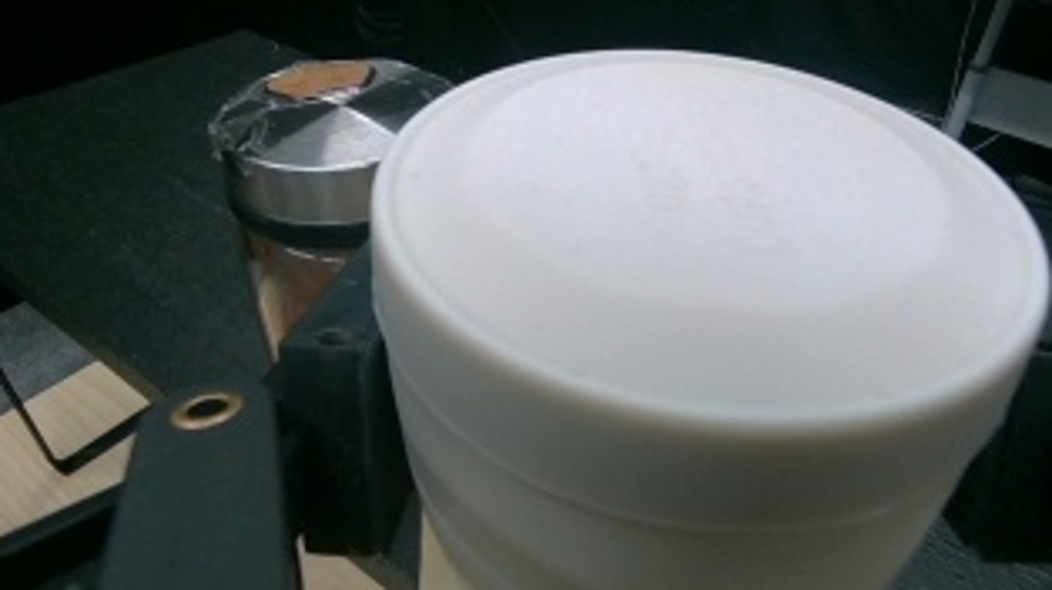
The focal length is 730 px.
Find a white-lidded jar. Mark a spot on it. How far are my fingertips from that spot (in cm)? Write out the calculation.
Where the fingertips would meet: at (646, 263), depth ≈ 11.2 cm
White-lidded jar: at (711, 273), depth ≈ 6.0 cm
Ahead = object depth − fingertip depth = 6.0 − 11.2 = -5.2 cm
Right of the fingertips ≈ 0.1 cm
Down from the fingertips ≈ -0.2 cm
Distance = √(ahead² + right² + down²) = √((-5.2)² + 0.1² + (-0.2)²) = 5.2 cm
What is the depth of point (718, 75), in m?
0.09
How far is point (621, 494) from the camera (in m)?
0.05
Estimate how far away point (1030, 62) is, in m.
1.67
